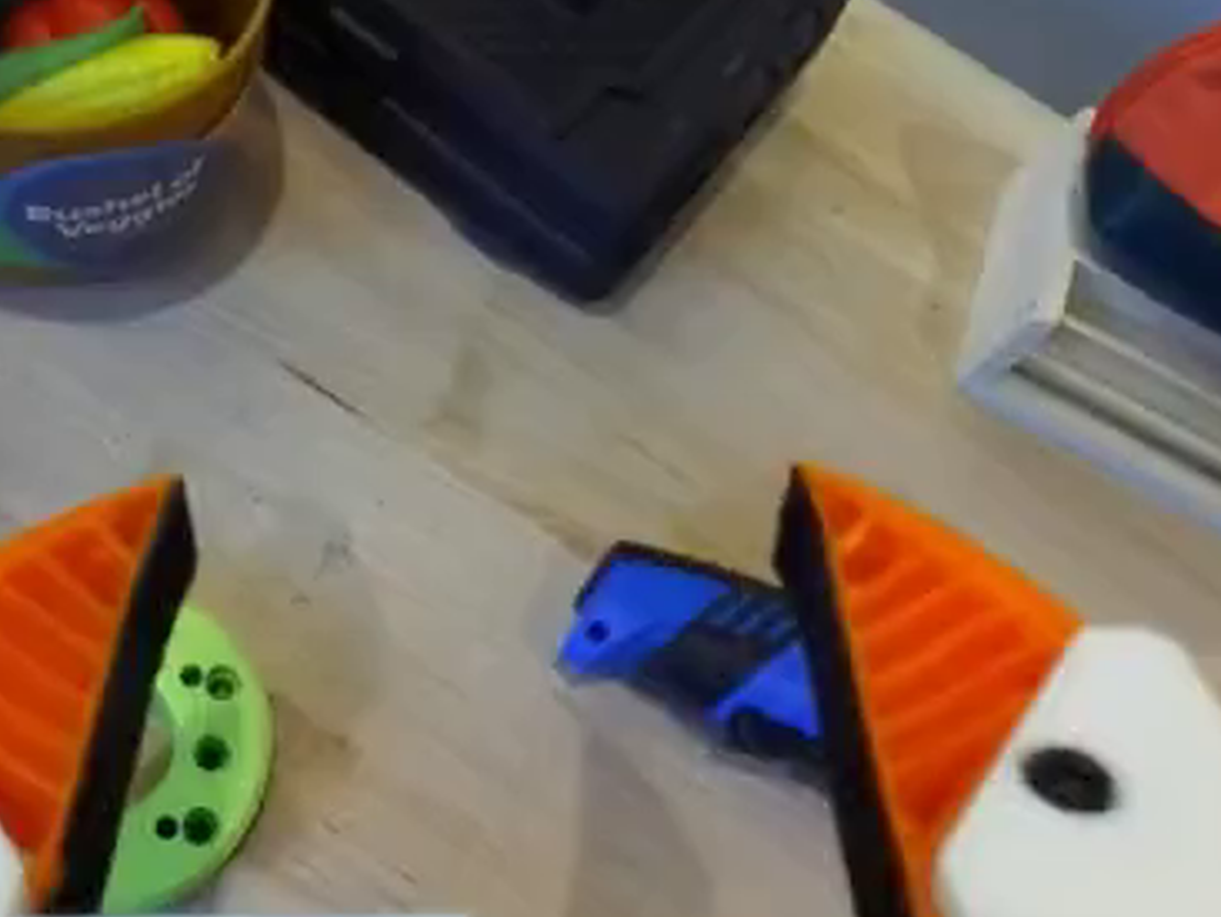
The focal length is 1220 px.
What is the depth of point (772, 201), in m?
0.48
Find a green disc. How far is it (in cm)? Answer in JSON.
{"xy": [195, 811], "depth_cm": 32.3}
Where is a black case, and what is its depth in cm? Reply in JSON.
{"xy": [542, 35], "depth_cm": 40.4}
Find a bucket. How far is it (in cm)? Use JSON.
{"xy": [8, 205], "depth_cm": 32.8}
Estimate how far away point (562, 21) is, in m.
0.41
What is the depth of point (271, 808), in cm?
34.4
